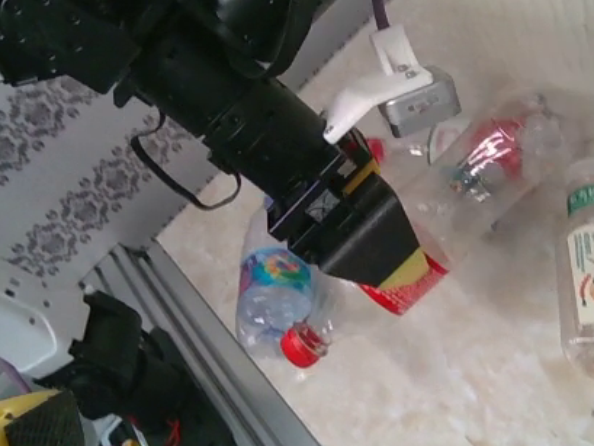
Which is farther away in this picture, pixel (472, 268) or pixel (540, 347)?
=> Pixel (472, 268).
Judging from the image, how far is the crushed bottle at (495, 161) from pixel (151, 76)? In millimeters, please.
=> 281mm.
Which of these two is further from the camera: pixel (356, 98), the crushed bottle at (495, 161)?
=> The crushed bottle at (495, 161).
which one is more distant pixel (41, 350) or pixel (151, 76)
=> Pixel (41, 350).
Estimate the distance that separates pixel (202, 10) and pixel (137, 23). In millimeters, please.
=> 31mm.
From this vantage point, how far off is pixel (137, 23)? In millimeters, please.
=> 274mm.
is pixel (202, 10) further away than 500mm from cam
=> No.
